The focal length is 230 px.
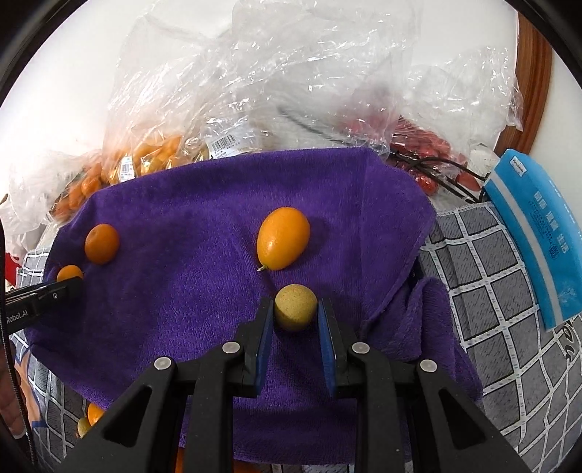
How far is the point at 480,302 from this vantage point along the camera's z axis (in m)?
0.114

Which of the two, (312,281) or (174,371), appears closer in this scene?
(174,371)

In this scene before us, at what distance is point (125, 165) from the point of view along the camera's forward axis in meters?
0.240

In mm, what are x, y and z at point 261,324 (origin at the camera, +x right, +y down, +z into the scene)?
(-13, 38, 91)

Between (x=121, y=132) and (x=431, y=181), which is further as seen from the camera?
(x=121, y=132)

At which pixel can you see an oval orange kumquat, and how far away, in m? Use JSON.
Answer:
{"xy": [283, 243], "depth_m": 0.135}

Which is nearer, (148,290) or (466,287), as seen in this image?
(466,287)

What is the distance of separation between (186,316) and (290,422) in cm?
9.4

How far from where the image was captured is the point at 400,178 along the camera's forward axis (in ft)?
0.496

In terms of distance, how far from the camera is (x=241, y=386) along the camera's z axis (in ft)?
0.202

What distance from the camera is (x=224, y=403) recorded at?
0.161 ft

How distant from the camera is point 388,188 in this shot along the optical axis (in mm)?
148

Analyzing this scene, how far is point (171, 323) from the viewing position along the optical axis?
130mm

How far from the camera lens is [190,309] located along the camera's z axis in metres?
0.136

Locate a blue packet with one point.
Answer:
[536,233]

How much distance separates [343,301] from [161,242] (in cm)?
15.8

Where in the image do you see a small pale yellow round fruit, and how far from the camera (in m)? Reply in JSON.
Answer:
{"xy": [295, 307], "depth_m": 0.111}

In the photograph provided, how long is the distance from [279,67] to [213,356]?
0.655 feet

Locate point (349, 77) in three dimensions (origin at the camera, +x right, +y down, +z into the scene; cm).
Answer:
(4.4, -12.2, 13.7)

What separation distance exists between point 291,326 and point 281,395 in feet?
0.131
